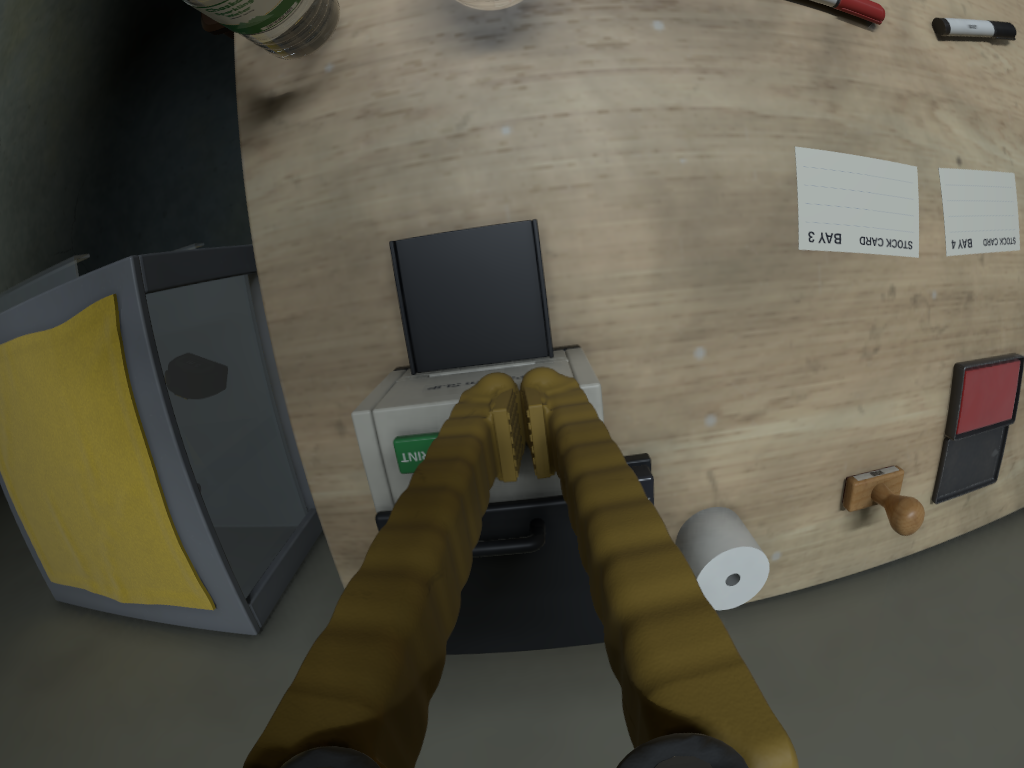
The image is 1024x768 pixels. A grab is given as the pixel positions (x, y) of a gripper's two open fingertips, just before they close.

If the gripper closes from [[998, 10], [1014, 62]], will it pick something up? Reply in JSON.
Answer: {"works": false, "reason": "off_balance"}

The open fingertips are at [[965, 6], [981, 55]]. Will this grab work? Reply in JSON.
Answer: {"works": true}

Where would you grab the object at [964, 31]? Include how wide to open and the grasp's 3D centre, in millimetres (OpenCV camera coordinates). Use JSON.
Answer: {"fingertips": [[967, 13], [980, 48]], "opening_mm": 36, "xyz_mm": [430, -328, 234]}

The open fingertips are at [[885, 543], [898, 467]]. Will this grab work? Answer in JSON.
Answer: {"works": true}

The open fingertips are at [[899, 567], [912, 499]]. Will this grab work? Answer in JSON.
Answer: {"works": false, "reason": "finger_hits_object"}

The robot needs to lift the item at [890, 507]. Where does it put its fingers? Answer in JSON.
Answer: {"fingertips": [[880, 544], [904, 466]]}

